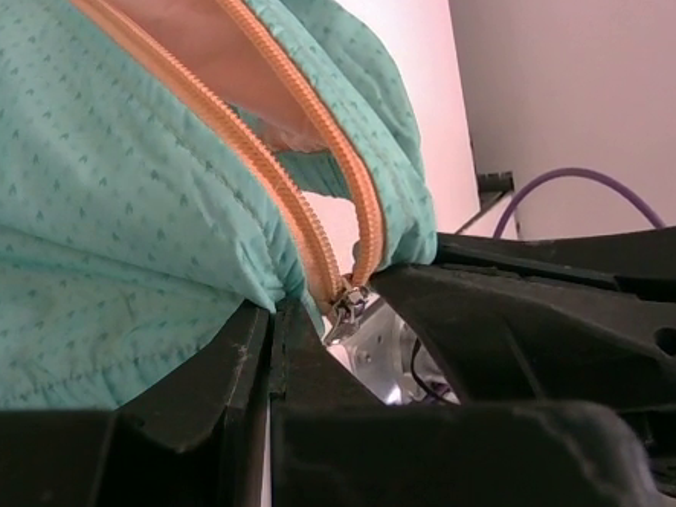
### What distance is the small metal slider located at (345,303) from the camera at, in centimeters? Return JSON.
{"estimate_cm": 15.5}

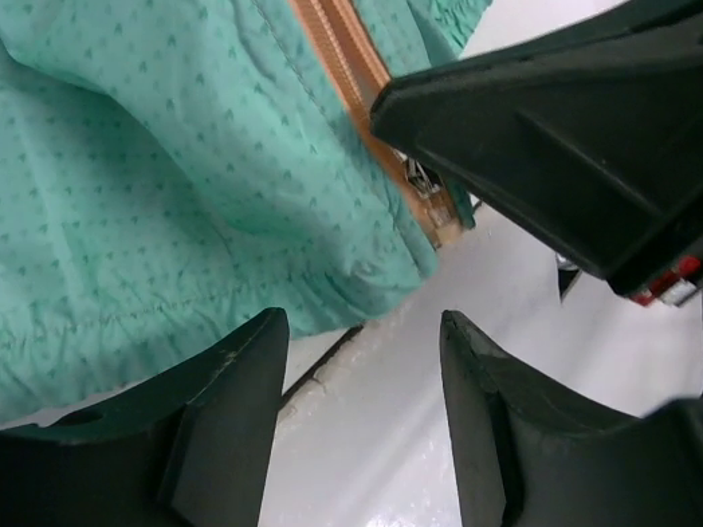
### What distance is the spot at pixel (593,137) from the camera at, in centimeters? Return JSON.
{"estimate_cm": 12.8}

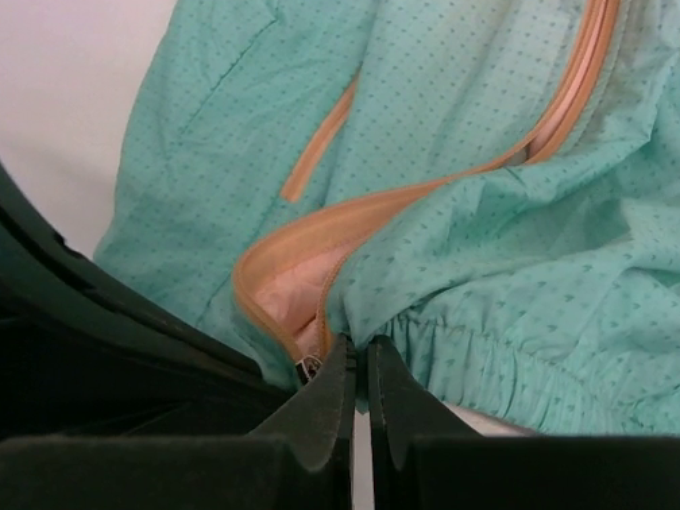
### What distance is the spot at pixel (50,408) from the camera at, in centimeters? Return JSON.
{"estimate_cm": 13.1}

